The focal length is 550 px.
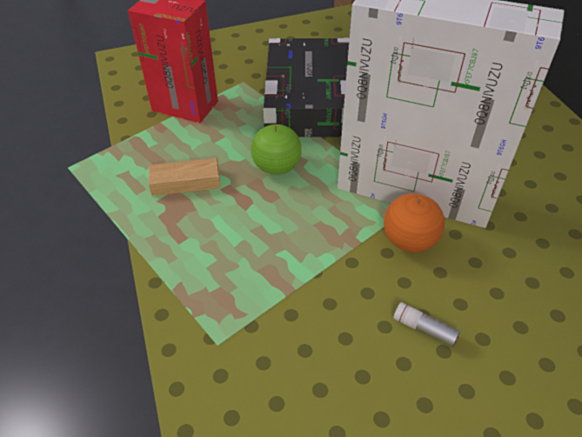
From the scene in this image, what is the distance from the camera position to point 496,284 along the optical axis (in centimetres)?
67.0

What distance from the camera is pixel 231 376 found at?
0.591 meters

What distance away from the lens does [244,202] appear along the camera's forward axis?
76.1 cm

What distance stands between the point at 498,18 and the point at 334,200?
0.309 m

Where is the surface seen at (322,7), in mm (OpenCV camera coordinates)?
(153, -1032, 2699)

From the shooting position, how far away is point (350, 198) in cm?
76.4

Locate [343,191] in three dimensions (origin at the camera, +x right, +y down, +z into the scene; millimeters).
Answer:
(73, -37, 773)

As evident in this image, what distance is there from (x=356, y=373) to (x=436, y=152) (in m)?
0.277

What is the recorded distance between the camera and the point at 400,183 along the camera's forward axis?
72.6cm

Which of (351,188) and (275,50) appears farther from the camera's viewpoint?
(275,50)

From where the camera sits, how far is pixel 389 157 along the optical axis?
70.3cm

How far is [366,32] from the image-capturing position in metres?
0.591

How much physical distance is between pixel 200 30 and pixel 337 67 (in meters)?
0.225

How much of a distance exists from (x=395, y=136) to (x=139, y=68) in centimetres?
53.5

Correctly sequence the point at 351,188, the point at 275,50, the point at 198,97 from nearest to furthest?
1. the point at 351,188
2. the point at 198,97
3. the point at 275,50

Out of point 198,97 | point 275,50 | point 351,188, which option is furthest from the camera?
point 275,50

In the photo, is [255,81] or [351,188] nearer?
[351,188]

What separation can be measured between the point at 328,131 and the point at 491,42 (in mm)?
327

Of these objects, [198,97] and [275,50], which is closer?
[198,97]

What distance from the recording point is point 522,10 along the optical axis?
1.837 ft

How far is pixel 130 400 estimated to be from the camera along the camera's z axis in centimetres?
137.5

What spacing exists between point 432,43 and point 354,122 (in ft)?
0.467

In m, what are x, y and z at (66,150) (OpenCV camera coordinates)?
(-0.831, -0.253, 2.012)
